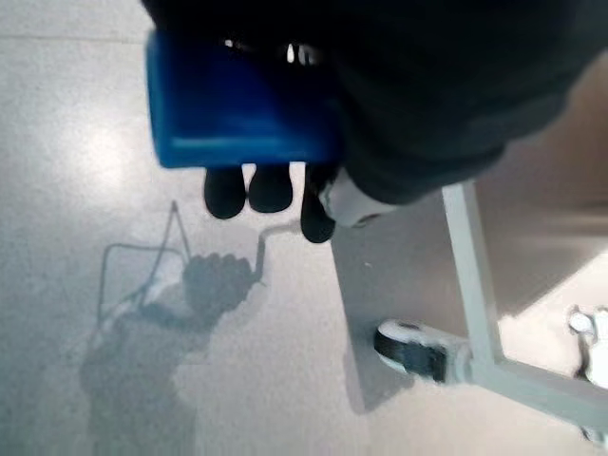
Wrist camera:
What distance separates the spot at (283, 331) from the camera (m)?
0.469
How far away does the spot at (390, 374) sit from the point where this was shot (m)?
0.554
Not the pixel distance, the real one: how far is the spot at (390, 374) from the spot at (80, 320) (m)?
0.496
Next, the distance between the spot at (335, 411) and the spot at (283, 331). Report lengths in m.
0.170
